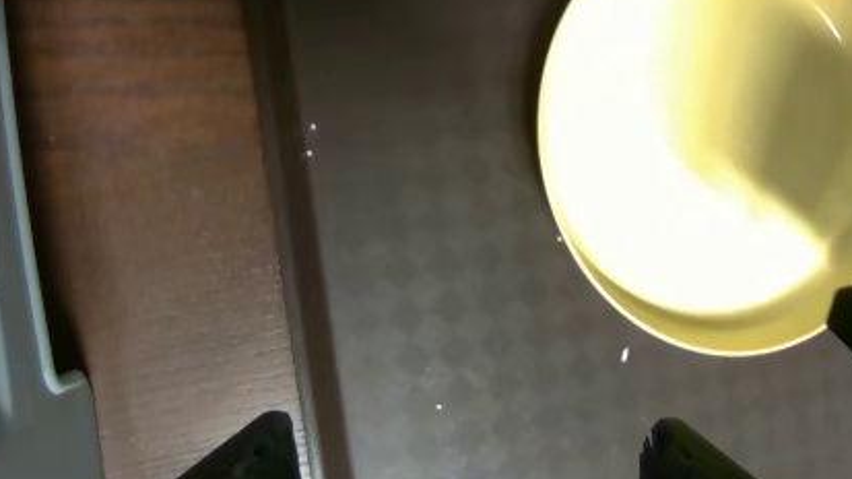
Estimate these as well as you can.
Side of the plate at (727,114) with respect to the end effector: left or right?
A. left
B. right
B
Would the plate remain out ahead of the end effector after it moves 90 mm forward?
A. No
B. Yes
B
